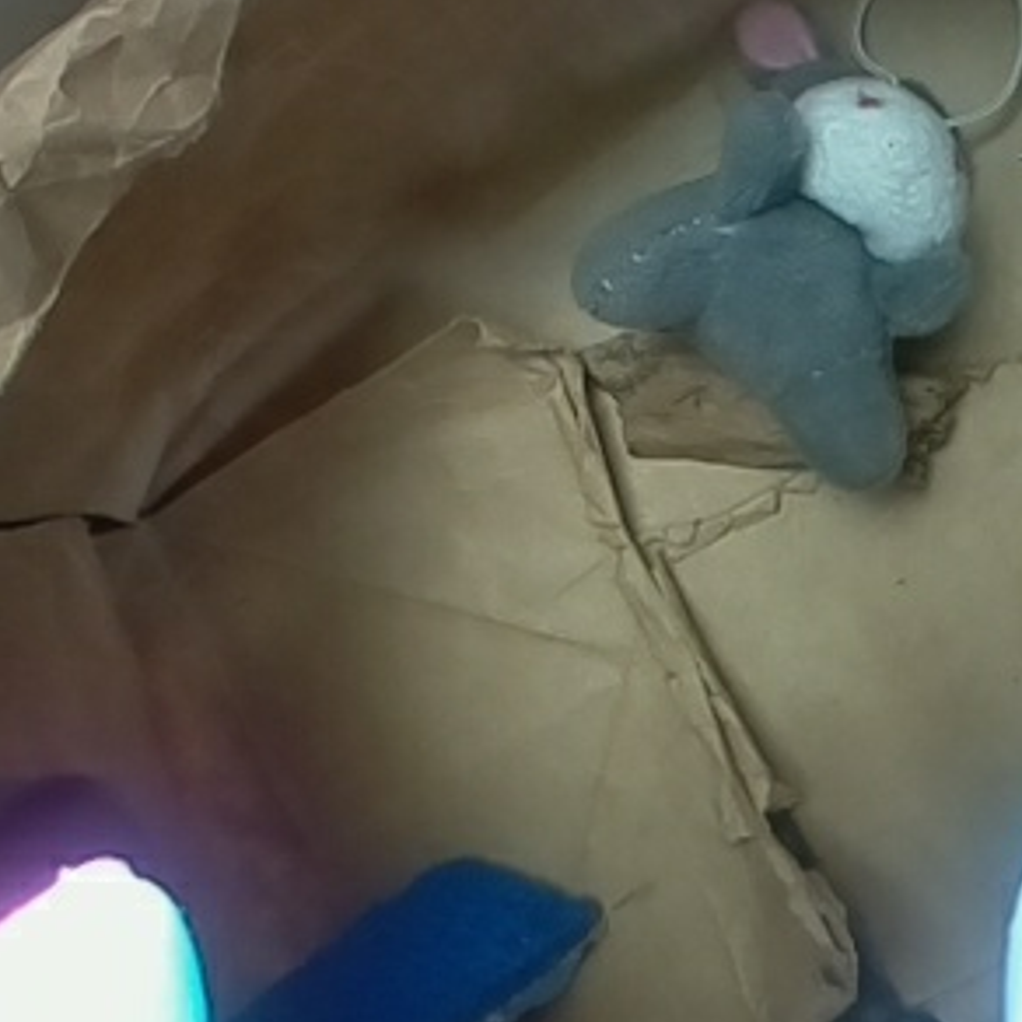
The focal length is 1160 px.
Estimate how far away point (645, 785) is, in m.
0.21
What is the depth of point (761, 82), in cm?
20.4
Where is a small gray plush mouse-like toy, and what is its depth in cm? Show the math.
Pixel: (799, 260)
Edge pixels: (728, 377), (919, 100)
Span in the image = √((919 - 728)² + (377 - 100)²) = 336 px
Actual span ≈ 4.9 cm
Depth = focal length × actual span / span in the image = 1160 × 4.9 / 336 = 16.9 cm
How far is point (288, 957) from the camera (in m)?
0.22
